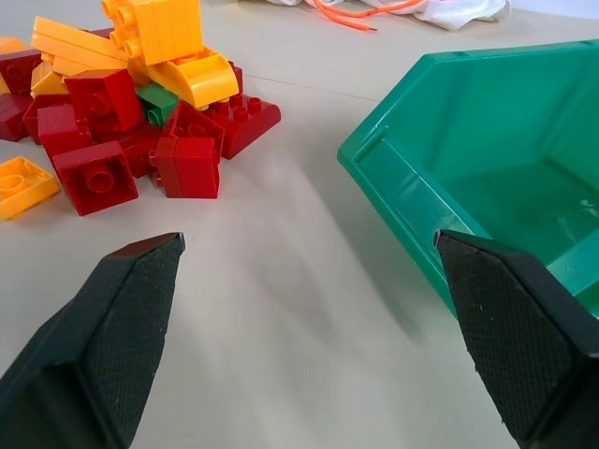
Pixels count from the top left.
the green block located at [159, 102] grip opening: 20 millimetres
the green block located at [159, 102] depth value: 219 millimetres
